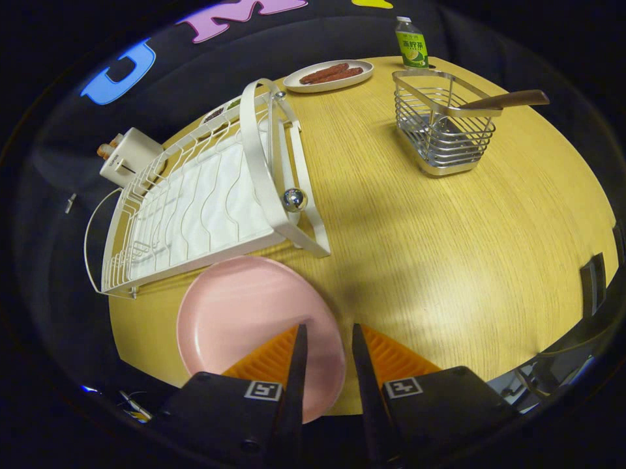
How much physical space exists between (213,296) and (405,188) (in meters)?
0.241

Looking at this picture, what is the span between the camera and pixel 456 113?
98 mm

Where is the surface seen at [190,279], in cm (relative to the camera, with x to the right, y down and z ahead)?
(-16.6, 6.7, 24.6)

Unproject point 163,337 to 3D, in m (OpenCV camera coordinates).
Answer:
(-0.240, 0.179, 0.232)

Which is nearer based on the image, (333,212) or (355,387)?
(355,387)

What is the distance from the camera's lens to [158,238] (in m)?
0.299

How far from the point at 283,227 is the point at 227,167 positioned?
0.231 meters

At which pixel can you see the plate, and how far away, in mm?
[246,319], 190 mm

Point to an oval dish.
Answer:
(330, 76)

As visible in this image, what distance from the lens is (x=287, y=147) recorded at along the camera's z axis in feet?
0.880

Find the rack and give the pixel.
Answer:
(200, 202)

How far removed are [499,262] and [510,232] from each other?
3.9cm

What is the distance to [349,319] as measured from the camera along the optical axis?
0.544ft

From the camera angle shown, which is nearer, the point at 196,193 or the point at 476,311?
the point at 476,311

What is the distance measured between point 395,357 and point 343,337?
0.079 metres

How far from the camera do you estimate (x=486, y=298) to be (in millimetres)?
129

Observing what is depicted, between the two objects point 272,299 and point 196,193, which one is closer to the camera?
point 272,299

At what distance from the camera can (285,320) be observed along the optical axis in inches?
6.91

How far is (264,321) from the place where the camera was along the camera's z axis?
18.3cm

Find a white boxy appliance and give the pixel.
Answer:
[128, 159]

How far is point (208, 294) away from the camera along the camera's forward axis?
0.210 metres

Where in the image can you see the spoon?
(504, 101)

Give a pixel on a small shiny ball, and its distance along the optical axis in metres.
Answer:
[295,199], 0.137 metres
